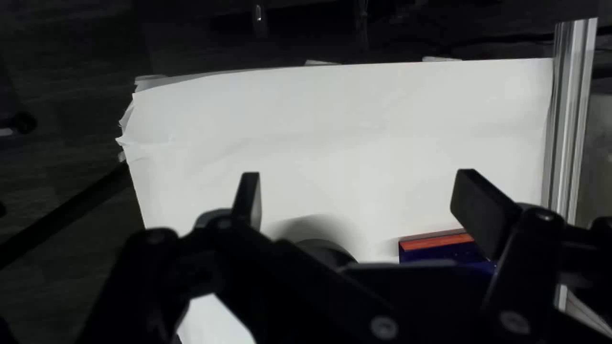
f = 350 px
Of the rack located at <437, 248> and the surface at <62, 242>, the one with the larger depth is the surface at <62, 242>.
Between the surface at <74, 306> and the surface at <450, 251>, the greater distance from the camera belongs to the surface at <74, 306>.
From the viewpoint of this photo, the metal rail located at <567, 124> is 23 inches away.
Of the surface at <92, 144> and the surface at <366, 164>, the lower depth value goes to the surface at <366, 164>.
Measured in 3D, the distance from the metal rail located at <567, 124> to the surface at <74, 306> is 81 inches.
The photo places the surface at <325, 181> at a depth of 23 inches.
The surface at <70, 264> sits 65 inches from the camera.
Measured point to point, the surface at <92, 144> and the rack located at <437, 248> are 56 inches apart.
